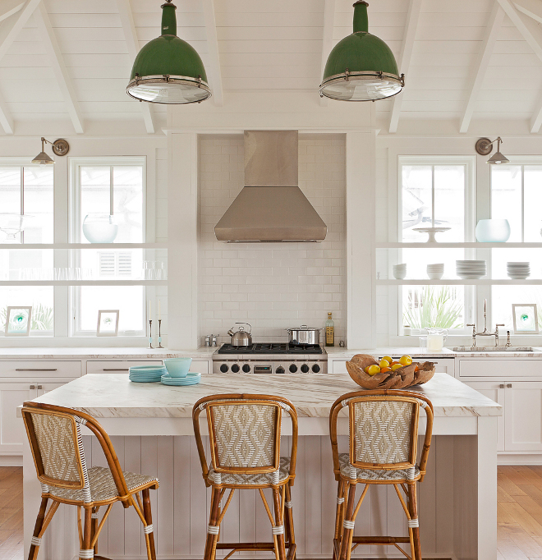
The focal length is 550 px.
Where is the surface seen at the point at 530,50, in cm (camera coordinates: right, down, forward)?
(224, -198, 471)

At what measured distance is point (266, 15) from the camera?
175 inches

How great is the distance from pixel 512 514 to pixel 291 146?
3415 millimetres

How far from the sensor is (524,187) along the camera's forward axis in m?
5.46

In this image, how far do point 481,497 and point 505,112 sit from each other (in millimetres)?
3929

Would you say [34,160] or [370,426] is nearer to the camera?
[370,426]

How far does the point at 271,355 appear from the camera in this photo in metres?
4.69

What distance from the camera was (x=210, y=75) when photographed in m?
4.75

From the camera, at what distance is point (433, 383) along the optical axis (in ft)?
10.3

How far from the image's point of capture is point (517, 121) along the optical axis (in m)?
5.32

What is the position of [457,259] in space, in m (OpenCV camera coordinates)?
(1.88, -0.21, 5.49)

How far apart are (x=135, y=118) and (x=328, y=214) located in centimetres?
211

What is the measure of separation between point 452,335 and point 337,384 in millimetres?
2705

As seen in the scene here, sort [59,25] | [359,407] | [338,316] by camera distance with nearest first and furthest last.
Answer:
1. [359,407]
2. [59,25]
3. [338,316]

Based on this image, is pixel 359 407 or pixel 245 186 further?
pixel 245 186

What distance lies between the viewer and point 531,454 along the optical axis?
15.7 feet

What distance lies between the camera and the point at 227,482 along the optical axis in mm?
2420

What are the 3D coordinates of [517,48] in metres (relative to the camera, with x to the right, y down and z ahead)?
(2.12, -2.00, 4.70)

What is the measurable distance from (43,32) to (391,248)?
11.7 feet

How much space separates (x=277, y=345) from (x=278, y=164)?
1.67 metres

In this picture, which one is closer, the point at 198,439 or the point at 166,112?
the point at 198,439

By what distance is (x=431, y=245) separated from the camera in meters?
5.22

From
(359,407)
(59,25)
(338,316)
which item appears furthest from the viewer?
(338,316)
